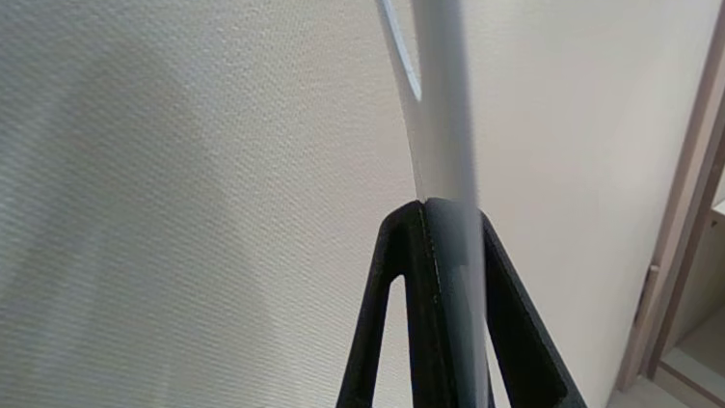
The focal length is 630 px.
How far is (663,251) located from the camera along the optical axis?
0.924 m

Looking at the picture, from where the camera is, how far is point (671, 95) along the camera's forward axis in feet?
2.325

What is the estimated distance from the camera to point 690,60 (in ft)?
2.342

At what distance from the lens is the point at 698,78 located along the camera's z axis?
0.767 meters

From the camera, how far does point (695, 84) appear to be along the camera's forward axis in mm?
767

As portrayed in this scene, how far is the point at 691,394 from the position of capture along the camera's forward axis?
3.641ft

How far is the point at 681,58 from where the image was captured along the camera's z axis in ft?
2.235

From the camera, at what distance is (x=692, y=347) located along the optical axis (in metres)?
1.136

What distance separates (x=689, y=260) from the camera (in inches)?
37.85
